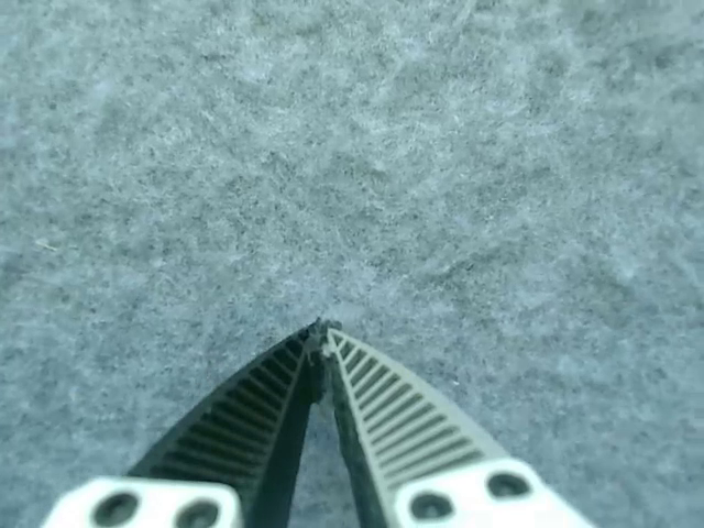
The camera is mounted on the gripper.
closest to lens, pixel (208, 509) or pixel (64, 354) = pixel (208, 509)
pixel (427, 277) camera range = 13.7 cm
pixel (350, 363) distance to camera = 11.4 cm
estimated depth of pixel (535, 182) = 14.0 cm
pixel (175, 358) observed depth = 13.3 cm
pixel (310, 256) z-depth = 13.7 cm
range pixel (64, 354) to pixel (175, 358) = 2.9 cm
